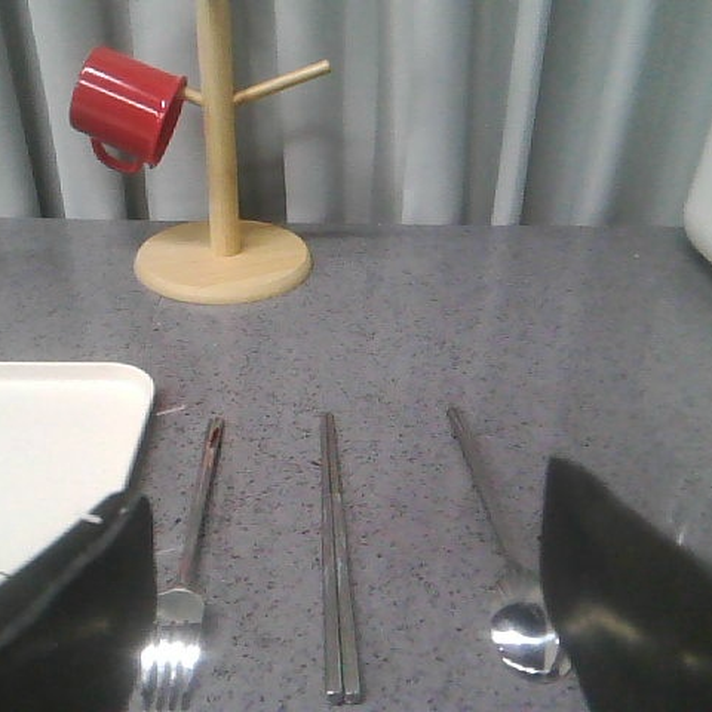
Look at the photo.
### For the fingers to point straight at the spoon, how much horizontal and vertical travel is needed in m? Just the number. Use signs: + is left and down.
[-0.078, +0.164]

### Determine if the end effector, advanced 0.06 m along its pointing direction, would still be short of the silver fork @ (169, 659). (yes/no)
Yes.

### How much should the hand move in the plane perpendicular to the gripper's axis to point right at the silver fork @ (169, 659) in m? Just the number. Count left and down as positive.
[+0.074, +0.161]

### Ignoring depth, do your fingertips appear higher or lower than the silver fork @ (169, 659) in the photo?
Higher.

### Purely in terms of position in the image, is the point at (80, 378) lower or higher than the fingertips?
Higher.

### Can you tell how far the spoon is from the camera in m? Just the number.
0.321

